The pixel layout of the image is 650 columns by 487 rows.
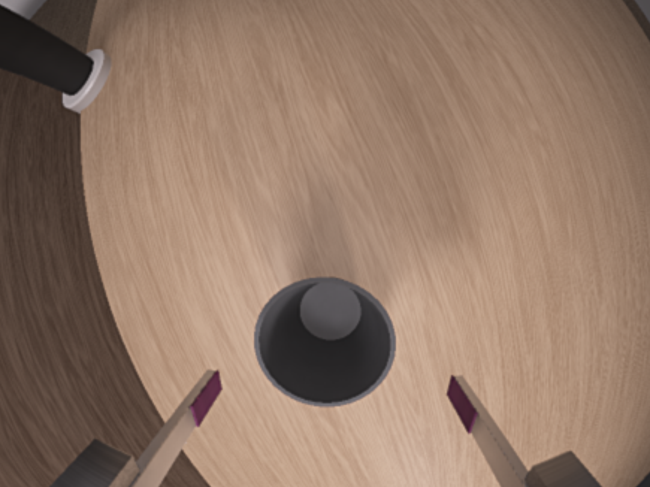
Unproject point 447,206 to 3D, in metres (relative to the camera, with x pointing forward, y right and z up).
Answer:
(0.213, 0.102, 0.031)

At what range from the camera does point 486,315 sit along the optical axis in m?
0.212

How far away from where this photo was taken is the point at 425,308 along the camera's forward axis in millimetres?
216

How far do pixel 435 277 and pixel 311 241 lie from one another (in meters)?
0.107

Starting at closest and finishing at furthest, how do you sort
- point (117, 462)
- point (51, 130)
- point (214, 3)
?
point (117, 462) < point (214, 3) < point (51, 130)

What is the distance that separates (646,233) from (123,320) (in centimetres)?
67.3

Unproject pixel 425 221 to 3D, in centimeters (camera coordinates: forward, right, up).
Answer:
(21.5, 8.2, 1.8)

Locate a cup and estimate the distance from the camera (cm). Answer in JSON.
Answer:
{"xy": [325, 341], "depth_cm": 21.5}

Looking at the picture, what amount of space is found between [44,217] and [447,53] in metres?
0.713

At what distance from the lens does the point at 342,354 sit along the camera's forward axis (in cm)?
19.2

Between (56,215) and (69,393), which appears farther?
(56,215)

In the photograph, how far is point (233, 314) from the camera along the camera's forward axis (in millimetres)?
227

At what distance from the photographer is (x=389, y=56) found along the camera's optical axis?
0.212m

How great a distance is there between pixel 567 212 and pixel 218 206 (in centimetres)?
33.8

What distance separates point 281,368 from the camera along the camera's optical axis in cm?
15.8

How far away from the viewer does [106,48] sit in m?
0.234

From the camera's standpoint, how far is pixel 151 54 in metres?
0.229

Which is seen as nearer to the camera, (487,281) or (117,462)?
(117,462)
